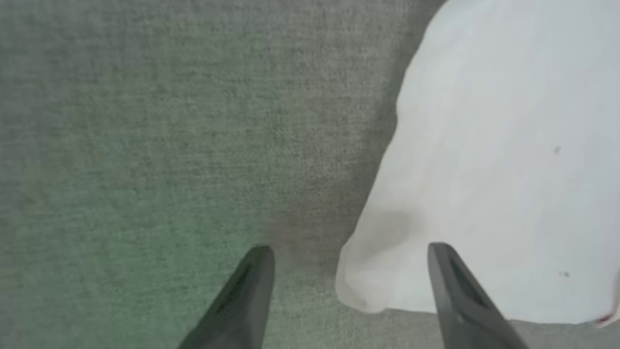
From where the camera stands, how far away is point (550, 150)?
4.80 inches

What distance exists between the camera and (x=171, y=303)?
122mm

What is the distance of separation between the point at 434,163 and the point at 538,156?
3.8cm

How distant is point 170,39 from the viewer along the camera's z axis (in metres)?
0.10

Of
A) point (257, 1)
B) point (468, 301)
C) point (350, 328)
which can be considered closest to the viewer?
point (468, 301)

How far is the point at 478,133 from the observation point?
11.7cm

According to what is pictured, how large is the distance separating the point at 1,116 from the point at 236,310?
0.08 meters

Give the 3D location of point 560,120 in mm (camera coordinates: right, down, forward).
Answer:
(82, -18, 120)

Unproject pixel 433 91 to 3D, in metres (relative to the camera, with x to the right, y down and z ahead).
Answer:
(0.036, -0.024, 0.111)

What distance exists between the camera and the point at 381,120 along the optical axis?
112 mm

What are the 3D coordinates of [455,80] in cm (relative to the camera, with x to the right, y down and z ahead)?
(4.2, -2.8, 11.1)

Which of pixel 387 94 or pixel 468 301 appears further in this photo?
pixel 387 94

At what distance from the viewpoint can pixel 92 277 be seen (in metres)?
0.12

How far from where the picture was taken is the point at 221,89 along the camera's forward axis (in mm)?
105

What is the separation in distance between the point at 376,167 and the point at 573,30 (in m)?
0.07

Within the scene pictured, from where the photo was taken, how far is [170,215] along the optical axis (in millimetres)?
113

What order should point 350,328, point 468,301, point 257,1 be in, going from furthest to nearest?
1. point 350,328
2. point 257,1
3. point 468,301

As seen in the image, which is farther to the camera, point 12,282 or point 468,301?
point 12,282

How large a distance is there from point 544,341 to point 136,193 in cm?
17.3

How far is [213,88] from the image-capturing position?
10.5 centimetres

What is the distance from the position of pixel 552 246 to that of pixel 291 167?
0.338 ft

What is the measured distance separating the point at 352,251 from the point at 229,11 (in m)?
0.08
